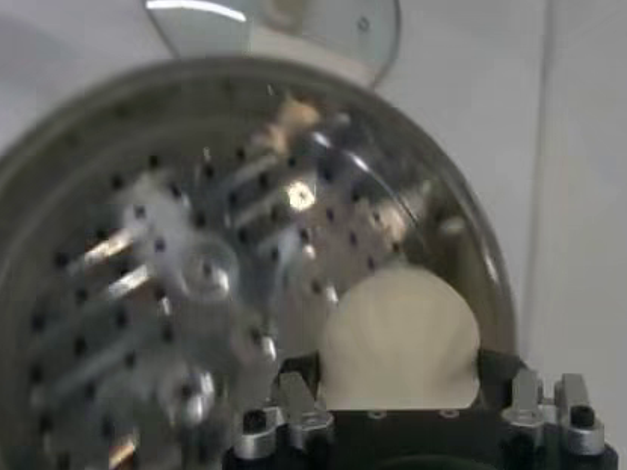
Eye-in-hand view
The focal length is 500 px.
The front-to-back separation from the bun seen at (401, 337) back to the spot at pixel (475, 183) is 35.9 cm.
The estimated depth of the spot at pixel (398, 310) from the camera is 22.1 cm.
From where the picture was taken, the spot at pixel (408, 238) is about 34.9 cm away.
